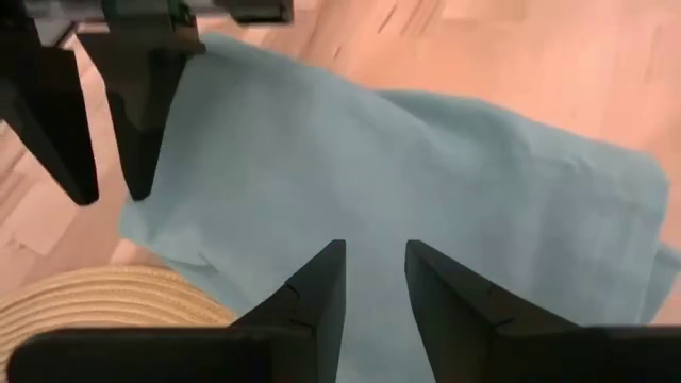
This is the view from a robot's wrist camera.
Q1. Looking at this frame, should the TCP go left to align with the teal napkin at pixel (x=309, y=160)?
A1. Yep.

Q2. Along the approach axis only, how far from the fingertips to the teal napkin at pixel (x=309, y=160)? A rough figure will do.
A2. 8 centimetres.

